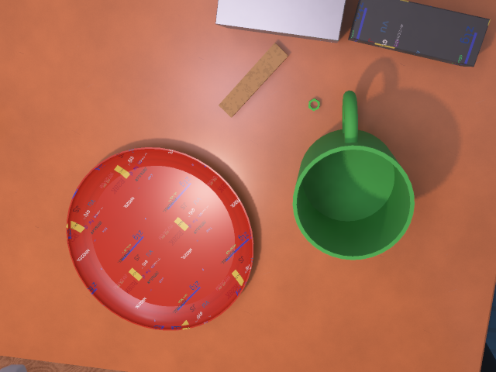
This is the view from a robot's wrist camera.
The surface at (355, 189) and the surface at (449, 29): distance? Approximately 15.4 centimeters
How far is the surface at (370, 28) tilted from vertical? Approximately 90°
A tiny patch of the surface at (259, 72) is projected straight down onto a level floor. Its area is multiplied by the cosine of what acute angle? Approximately 0°
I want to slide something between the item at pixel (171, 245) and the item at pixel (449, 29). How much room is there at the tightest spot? Approximately 16.2 centimeters
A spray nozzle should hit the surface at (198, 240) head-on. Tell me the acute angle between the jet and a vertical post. Approximately 0°
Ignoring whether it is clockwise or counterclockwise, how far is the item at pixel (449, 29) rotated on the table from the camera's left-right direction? Approximately 13°
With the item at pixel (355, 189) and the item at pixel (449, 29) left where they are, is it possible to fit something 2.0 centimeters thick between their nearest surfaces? Yes
